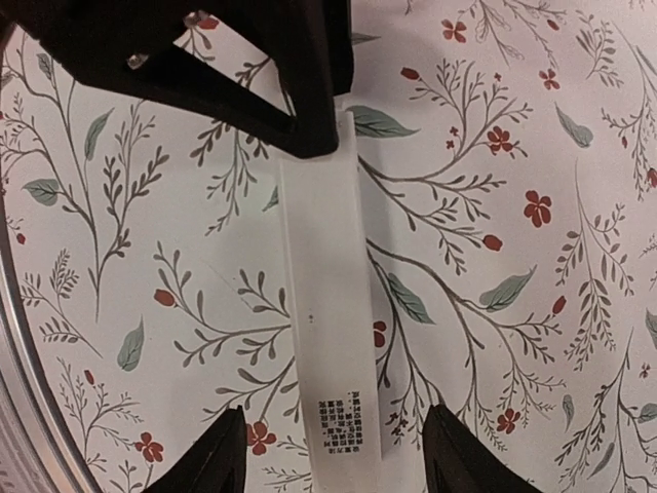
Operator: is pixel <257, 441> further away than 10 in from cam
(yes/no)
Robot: No.
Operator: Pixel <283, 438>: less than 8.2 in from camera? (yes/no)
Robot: Yes.
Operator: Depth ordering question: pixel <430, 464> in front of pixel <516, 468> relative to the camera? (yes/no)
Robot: Yes.
